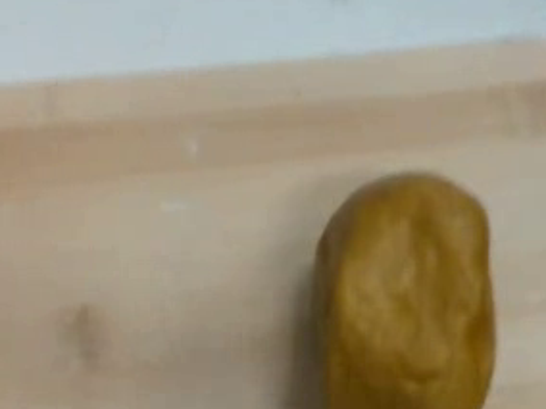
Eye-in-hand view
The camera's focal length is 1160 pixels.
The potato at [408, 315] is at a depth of 34.9 cm.
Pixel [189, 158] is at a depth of 42.1 cm.
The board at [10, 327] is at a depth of 38.9 cm.
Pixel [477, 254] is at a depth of 36.0 cm.
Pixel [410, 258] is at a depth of 35.9 cm.
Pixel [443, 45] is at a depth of 45.1 cm.
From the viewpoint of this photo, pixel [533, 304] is 40.0 cm away.
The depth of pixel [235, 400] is 38.1 cm.
